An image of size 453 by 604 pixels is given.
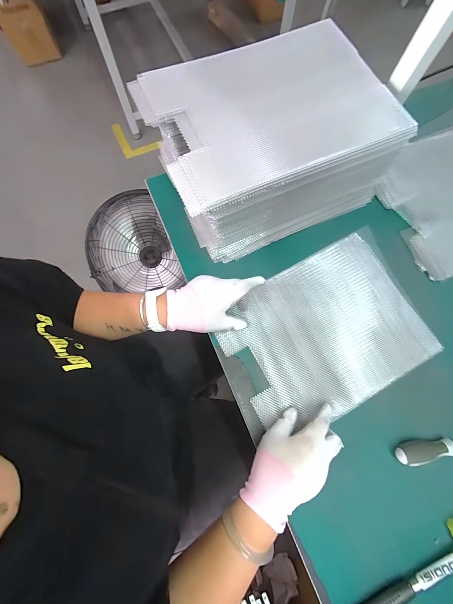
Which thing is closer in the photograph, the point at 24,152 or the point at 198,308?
the point at 198,308

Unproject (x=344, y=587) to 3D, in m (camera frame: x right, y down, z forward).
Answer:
(0.163, 0.395, 0.348)

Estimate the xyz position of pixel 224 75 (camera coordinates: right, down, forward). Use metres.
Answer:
(-0.004, -0.350, 0.388)

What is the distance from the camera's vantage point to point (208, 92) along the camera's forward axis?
0.39 meters

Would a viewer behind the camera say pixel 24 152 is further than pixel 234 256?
Yes

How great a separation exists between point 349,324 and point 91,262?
89.8 cm

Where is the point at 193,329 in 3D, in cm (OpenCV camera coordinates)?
(-5.0, 4.3, 38.4)

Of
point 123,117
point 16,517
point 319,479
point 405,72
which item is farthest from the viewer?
point 123,117

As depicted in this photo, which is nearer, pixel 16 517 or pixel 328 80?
pixel 16 517

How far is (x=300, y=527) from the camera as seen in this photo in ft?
1.36

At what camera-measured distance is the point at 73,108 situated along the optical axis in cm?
147.1

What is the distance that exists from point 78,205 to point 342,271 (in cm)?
192.0

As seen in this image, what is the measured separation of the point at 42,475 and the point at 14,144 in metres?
2.06

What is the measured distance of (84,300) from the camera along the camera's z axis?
388mm

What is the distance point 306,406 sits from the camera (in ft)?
1.30

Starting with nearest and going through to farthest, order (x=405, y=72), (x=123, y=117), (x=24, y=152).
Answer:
(x=405, y=72) → (x=123, y=117) → (x=24, y=152)

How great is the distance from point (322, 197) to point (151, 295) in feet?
1.08

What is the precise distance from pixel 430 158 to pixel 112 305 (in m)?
0.63

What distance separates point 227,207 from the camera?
338mm

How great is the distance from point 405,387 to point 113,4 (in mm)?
2535

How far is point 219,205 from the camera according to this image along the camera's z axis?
0.33 meters

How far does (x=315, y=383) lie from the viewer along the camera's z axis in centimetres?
41.1

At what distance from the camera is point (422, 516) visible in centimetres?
37.3
